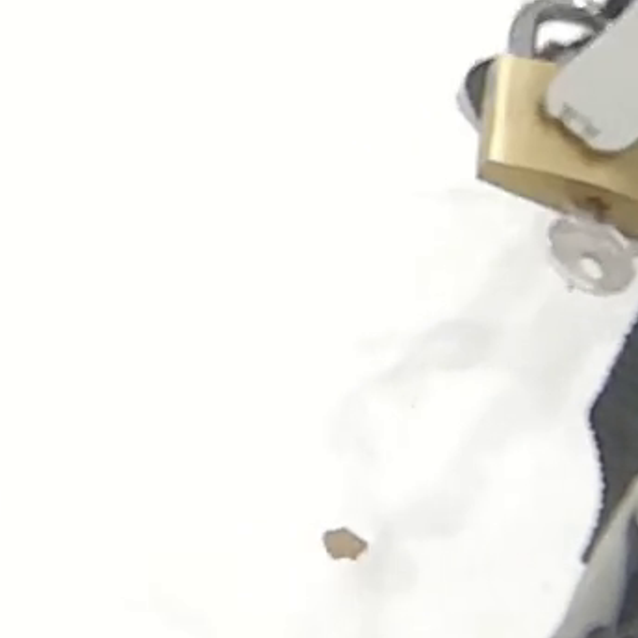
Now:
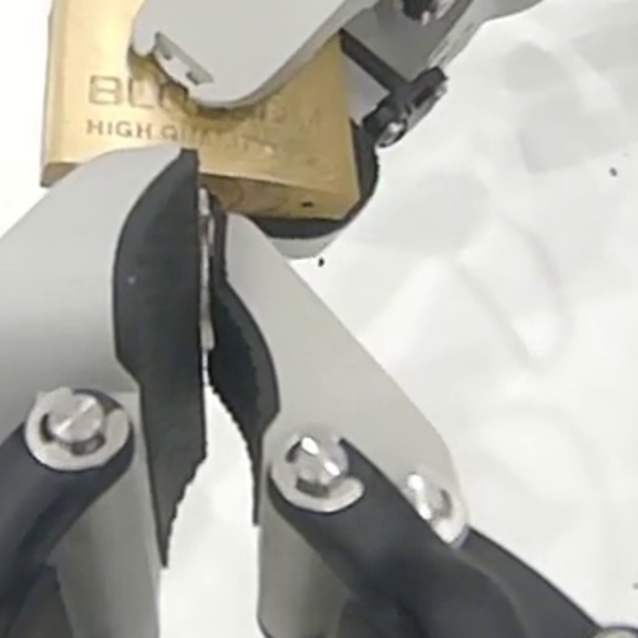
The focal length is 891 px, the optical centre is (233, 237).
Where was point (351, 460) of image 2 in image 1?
moved
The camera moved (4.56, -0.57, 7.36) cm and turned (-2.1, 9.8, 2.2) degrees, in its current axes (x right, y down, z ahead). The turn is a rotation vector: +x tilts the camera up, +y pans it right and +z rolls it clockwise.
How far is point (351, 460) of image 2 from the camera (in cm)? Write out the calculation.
In image 1: it moved, so can't triangulate
Estimated depth ≈ 8.9 cm
